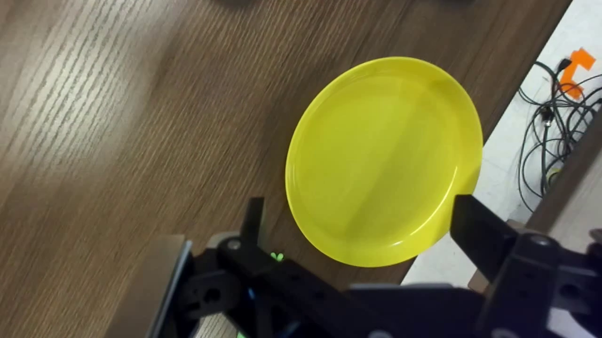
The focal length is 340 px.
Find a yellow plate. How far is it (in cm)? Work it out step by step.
Position in the image: (383, 158)
Opposite edges: (325, 253), (440, 69)
Size in pixels = √((440 - 325)² + (253 - 69)²) = 217 px
Real size ≈ 17.8 cm
Distance = focal length × real size / size in pixels = 340 × 17.8 / 217 = 27.9 cm
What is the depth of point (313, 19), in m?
0.261
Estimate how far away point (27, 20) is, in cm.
21.5
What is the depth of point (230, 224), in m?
0.288
